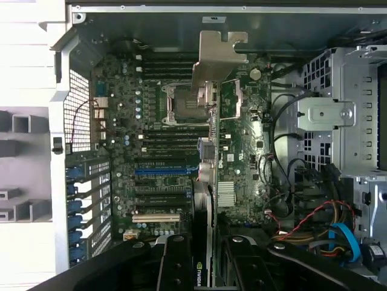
Q: delta depth point (317, 72) vs the gpu near (219, 57)? Answer in centimeters. Just the number.
A: 27.8
Q: Estimate the camera's range to point (185, 125). Answer in centimeters. Just the number.
A: 41.7
Q: Is point (13, 276) nearer to the camera than point (335, 73), or the other way round?
A: point (335, 73)
Q: Between point (112, 162) and point (335, 73), how far is it? Answer in centimeters. Just the number.
A: 38.4
Q: please estimate depth for point (15, 53)
Answer in centimeters. Just the number.
A: 42.9
